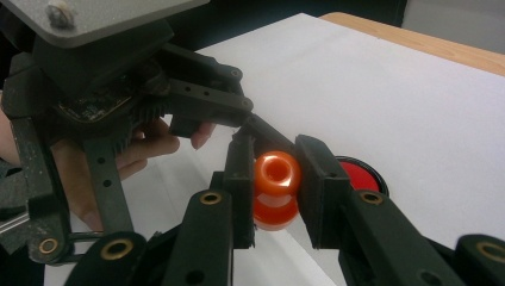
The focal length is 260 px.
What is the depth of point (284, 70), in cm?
38.3
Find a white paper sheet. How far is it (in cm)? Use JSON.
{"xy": [401, 109], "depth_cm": 28.5}
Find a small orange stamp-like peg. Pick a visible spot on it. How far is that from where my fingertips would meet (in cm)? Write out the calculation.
Where the fingertips would meet: pixel (272, 157), depth ≈ 11.2 cm
Small orange stamp-like peg: pixel (278, 171), depth ≈ 10.9 cm
Forward = object depth − fingertip depth = 10.9 − 11.2 = -0.3 cm
Right of the fingertips ≈ 0.2 cm
Down from the fingertips ≈ 0.5 cm
Straight-line distance = √(forward² + right² + down²) = √((-0.3)² + 0.2² + 0.5²) = 0.6 cm
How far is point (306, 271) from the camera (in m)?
0.18
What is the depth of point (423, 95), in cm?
29.6
